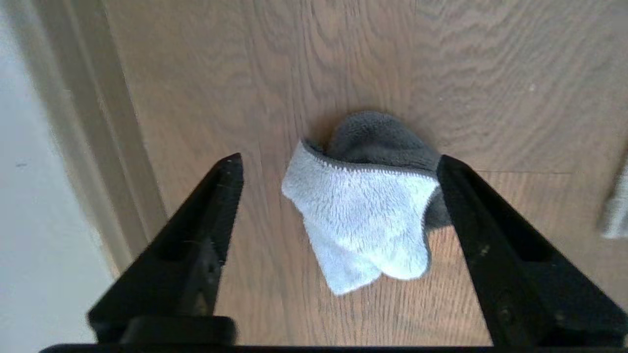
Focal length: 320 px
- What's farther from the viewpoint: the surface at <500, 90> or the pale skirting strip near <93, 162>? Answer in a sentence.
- I think the pale skirting strip near <93, 162>.
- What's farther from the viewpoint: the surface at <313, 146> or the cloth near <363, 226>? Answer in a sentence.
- I think the surface at <313, 146>.
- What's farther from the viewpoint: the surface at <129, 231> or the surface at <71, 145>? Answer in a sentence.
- I think the surface at <129, 231>.
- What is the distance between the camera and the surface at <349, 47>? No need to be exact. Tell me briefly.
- Roughly 23 cm.
